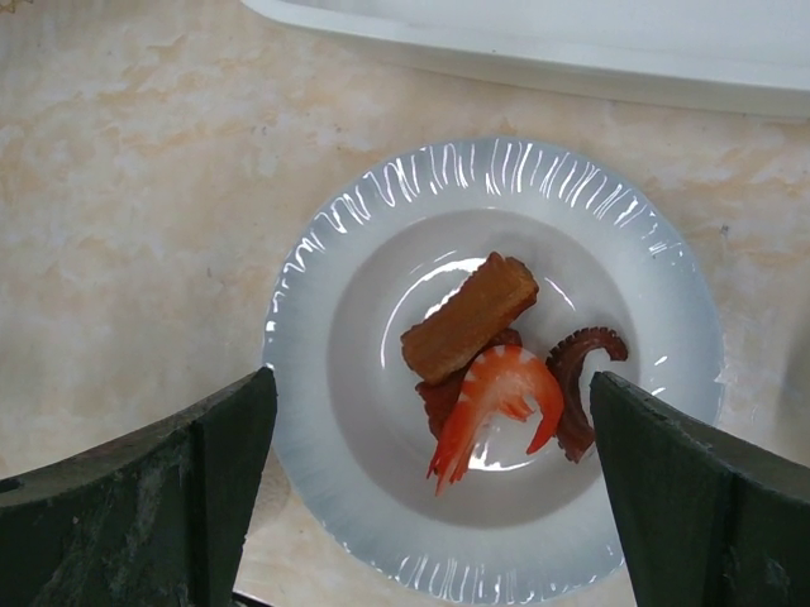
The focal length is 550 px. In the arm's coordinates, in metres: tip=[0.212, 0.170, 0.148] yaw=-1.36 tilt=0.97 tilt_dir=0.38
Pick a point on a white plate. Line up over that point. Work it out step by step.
White plate: at (510, 540)
Where the gripper would land: (489, 370)
Error right in the image ~ 0.009 m
Error up in the image ~ -0.077 m
Image right, in the arm's axes = (cos(yaw), sin(yaw)) = (cos(-1.36), sin(-1.36)) = (0.209, -0.978)
Image up, in the arm's axes = (-sin(yaw), cos(yaw)) = (0.978, 0.209)
Move = error right * image right + error up * image up = 0.009 * (0.209, -0.978) + (-0.077) * (0.978, 0.209) = (-0.073, -0.025) m
New position = tip + move = (0.212, 0.170) + (-0.073, -0.025) = (0.139, 0.145) m
Length of the move = sqrt((-0.073)**2 + (-0.025)**2) = 0.077 m
Lined up before moving (within 0.02 m)? 0.077 >= 0.02, so no
